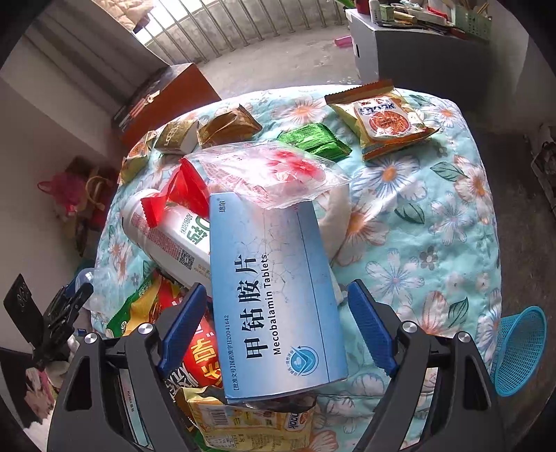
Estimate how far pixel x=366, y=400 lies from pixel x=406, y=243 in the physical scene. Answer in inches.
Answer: 5.3 in.
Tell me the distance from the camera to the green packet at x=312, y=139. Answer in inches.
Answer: 7.8 in.
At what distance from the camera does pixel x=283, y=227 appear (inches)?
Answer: 5.3 in.
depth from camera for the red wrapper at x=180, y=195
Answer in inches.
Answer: 7.2 in.
